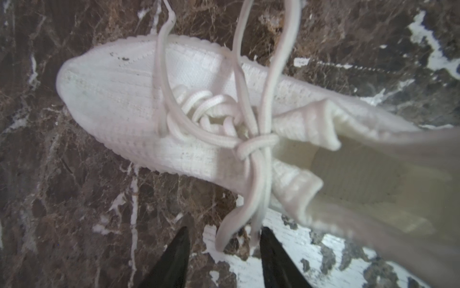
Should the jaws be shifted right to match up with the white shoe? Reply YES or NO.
NO

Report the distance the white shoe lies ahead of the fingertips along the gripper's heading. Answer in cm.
Around 2.0 cm

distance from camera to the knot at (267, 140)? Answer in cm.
Around 6.2 cm

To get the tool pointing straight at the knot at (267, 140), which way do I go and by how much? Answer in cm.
Right 1.7 cm; up 6.1 cm

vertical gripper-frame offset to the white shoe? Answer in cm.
Up 4.7 cm

